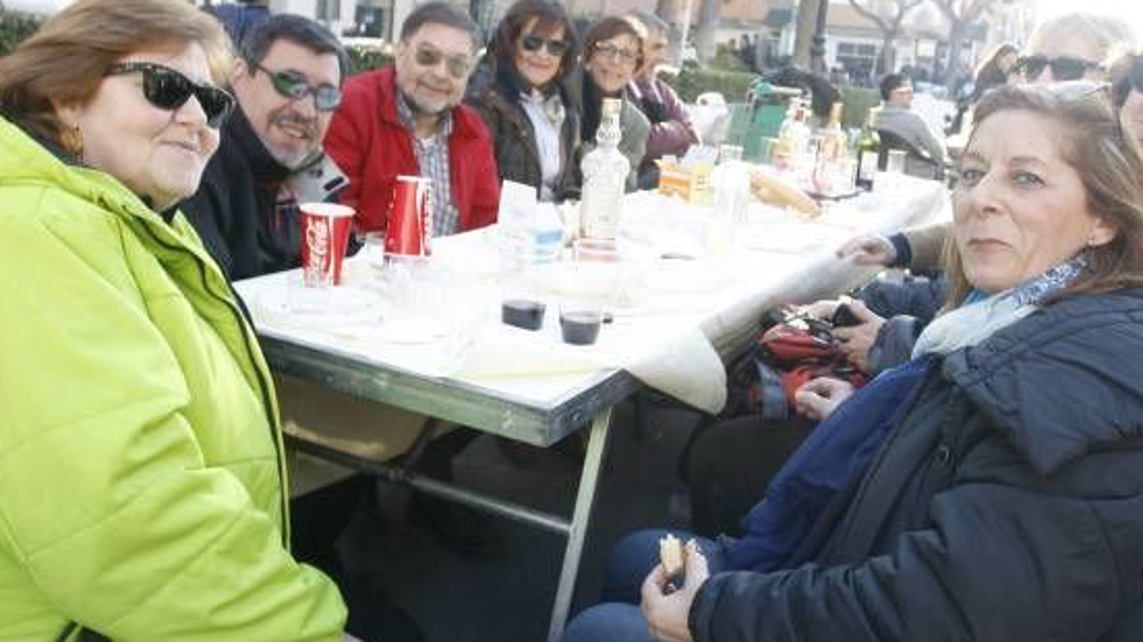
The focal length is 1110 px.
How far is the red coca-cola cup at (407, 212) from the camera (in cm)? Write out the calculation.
Edge pixels: (407, 176), (407, 257)
Actual size ≈ 19.1 cm
Size in the image = 257 − 176 = 81 px
Distance = focal length × actual size ÷ size in the image = 1110 × 19.1 ÷ 81 = 261.7 cm
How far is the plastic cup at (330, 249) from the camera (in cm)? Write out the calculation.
Edge pixels: (326, 202), (326, 285)
Actual size ≈ 18.7 cm
Size in the image = 285 − 202 = 83 px
Distance = focal length × actual size ÷ size in the image = 1110 × 18.7 ÷ 83 = 250.1 cm
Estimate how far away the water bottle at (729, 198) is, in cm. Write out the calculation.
Edge pixels: (733, 157), (725, 253)
Actual size ≈ 31.7 cm
Size in the image = √((733 − 725)² + (253 − 157)²) = 96 px
Distance = focal length × actual size ÷ size in the image = 1110 × 31.7 ÷ 96 = 366.5 cm
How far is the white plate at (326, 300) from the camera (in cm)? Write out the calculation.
Edge pixels: (253, 302), (383, 313)
Actual size ≈ 28.2 cm
Size in the image = √((383 − 253)² + (313 − 302)²) = 130 px
Distance = focal length × actual size ÷ size in the image = 1110 × 28.2 ÷ 130 = 240.8 cm
